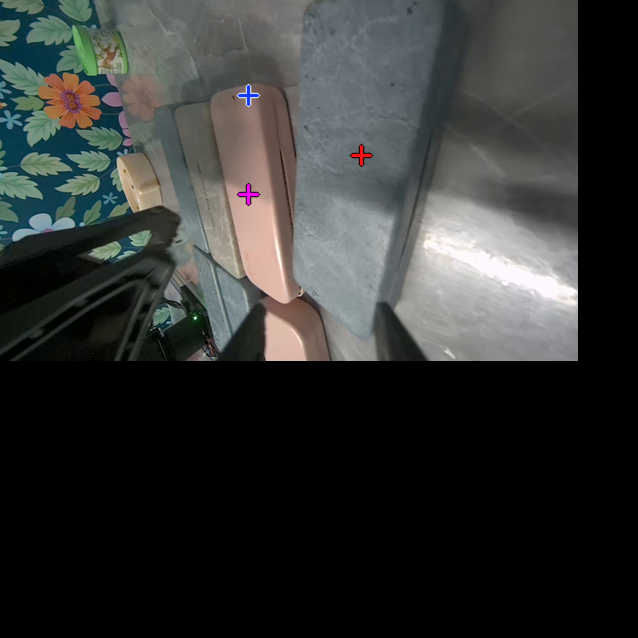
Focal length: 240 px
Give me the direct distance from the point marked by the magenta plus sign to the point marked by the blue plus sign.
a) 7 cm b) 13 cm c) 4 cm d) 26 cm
a
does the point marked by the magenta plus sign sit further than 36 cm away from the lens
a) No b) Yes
a
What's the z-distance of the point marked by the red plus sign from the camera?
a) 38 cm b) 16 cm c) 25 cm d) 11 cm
d
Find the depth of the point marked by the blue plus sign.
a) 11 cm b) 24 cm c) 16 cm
c
